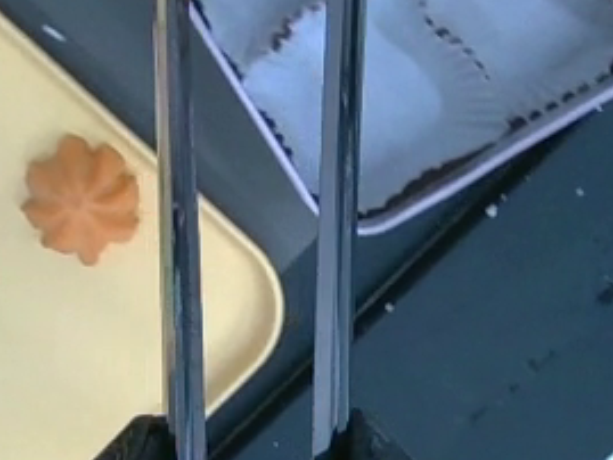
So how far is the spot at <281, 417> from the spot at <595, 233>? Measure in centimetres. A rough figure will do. About 14 centimetres.
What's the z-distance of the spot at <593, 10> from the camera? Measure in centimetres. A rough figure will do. 30 centimetres or so.
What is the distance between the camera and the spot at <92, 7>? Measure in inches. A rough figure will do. The camera is 12 inches from the spot at <92, 7>.
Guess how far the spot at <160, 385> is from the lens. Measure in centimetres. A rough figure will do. The spot at <160, 385> sits about 34 centimetres away.
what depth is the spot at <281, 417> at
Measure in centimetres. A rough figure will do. About 36 centimetres from the camera.
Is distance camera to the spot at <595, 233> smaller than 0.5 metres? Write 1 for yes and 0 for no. 1
